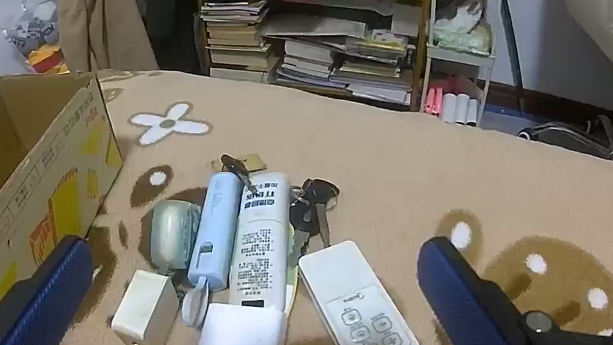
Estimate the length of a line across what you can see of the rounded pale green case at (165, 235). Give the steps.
Actual size ~ 3.3 cm
Opposite edges: (150, 233), (194, 240)
Apparent size = sqrt((194 - 150)**2 + (240 - 233)**2) = 45 px
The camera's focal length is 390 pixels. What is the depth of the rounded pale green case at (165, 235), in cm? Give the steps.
Depth = focal length * actual size / apparent size = 390 * 3.3 / 45 = 28.6 cm
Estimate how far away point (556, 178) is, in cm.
32.5
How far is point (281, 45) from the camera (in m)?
1.168
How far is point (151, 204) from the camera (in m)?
0.349
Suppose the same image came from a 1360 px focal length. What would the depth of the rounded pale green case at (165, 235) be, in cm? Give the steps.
Depth = focal length * actual size / apparent size = 1360 * 3.3 / 45 = 99.7 cm
